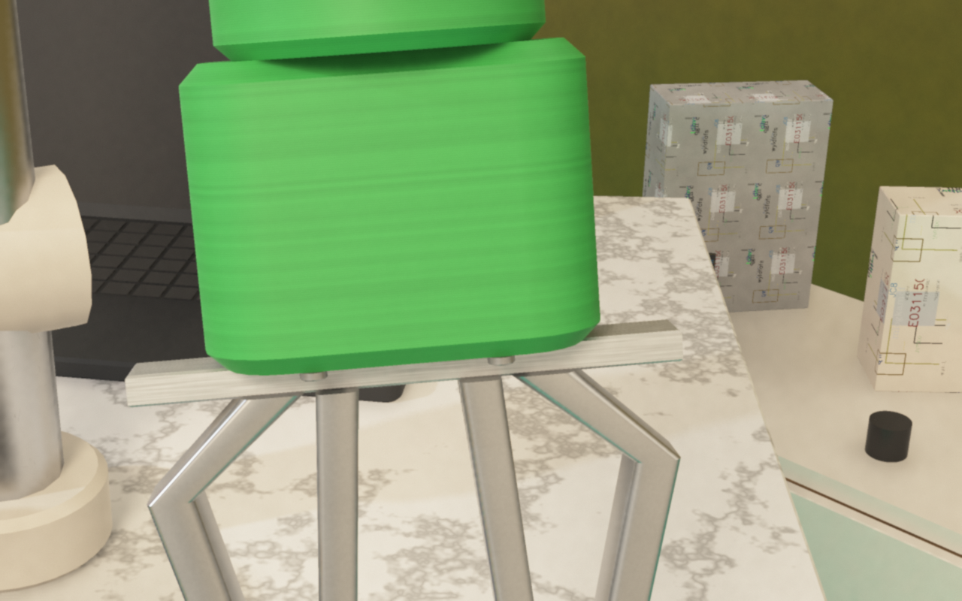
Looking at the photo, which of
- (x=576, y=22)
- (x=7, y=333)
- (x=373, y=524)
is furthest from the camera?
(x=576, y=22)

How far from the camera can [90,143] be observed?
39.71 inches

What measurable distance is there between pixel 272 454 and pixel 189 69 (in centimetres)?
33.4

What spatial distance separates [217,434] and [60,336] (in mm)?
588

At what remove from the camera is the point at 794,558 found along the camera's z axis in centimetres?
69.0

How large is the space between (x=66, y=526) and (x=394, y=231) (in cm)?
42.4

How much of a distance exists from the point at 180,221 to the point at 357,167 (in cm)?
75.8

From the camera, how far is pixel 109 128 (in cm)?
100.6

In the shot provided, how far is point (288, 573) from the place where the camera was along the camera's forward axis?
2.198 feet

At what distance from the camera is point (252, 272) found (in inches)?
10.75

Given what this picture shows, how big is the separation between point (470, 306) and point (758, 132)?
3.901 feet

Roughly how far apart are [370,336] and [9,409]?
0.402 metres

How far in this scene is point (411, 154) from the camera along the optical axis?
271mm

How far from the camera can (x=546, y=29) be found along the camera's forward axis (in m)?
3.195

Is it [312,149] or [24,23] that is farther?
[24,23]

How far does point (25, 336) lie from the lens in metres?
0.631

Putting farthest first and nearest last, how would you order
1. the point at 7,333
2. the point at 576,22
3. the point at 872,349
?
the point at 576,22
the point at 872,349
the point at 7,333

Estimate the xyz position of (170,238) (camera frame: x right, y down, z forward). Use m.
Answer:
(-0.194, -0.039, 0.980)

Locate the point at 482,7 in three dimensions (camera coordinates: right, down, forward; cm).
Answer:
(0.0, -4.9, 26.3)

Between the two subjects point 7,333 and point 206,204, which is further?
point 7,333

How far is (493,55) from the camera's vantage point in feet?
0.889

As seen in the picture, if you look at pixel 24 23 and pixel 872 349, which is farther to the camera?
pixel 872 349

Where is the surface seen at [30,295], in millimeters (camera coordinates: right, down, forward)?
(-177, -2, 615)
